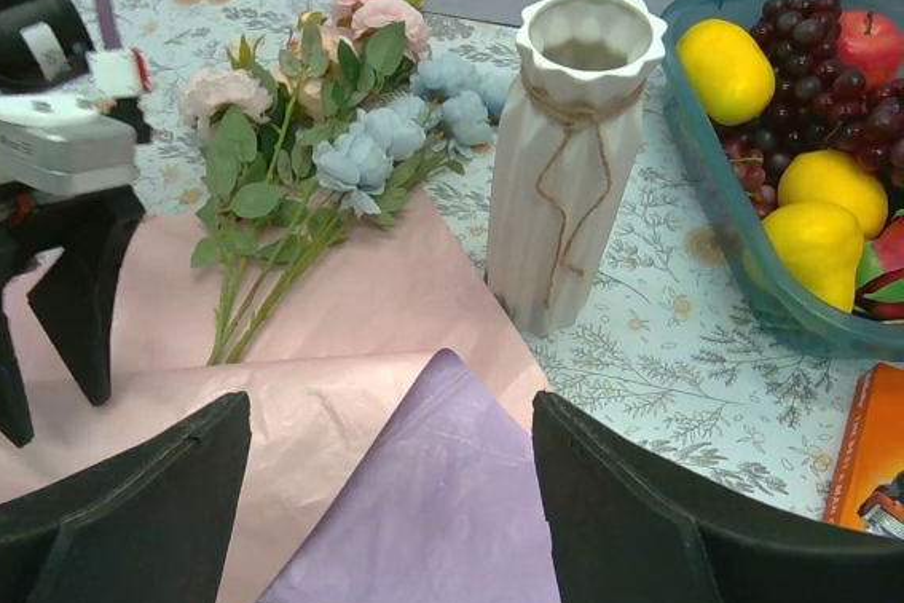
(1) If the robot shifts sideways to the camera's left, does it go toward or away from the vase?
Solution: Away from
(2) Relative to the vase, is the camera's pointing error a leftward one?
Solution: Yes
